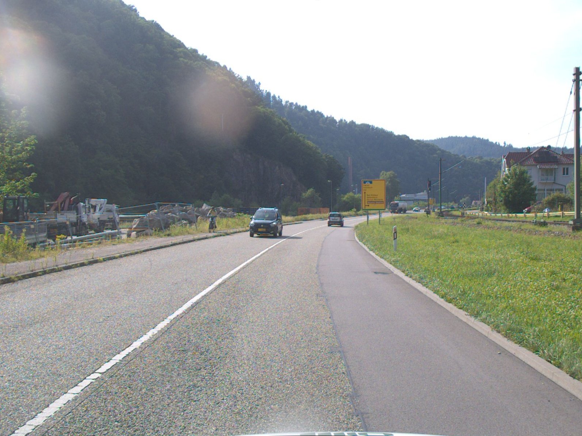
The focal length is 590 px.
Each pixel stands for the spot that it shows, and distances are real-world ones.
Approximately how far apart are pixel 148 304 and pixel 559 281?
764 centimetres

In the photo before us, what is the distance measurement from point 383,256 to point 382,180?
40.6 m

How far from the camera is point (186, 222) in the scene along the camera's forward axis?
46.3 meters

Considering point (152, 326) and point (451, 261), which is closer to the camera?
point (152, 326)

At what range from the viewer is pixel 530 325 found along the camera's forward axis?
7.16 metres

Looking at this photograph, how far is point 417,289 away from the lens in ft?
41.2

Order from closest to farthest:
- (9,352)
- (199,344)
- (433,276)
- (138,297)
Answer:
(9,352), (199,344), (138,297), (433,276)

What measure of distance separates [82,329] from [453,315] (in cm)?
551

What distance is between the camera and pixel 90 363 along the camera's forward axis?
244 inches

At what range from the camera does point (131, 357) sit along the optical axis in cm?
645

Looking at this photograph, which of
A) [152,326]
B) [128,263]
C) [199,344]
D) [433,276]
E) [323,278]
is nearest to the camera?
[199,344]

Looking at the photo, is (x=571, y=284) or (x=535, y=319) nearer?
(x=535, y=319)

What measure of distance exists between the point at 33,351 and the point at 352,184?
5499 cm

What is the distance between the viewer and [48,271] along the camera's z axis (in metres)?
14.2

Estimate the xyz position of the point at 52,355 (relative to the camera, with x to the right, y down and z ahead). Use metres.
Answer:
(-2.58, 1.42, 6.48)

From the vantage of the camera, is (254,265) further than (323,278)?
Yes

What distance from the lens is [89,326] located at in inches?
321

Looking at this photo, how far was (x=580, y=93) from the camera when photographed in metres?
28.1

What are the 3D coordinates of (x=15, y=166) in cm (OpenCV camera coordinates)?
(-2512, -452, 5456)

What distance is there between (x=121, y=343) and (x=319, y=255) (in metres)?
15.8

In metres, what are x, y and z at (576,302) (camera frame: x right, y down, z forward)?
(4.33, 1.23, 8.76)

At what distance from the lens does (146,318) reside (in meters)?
8.81

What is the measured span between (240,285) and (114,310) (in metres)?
3.99
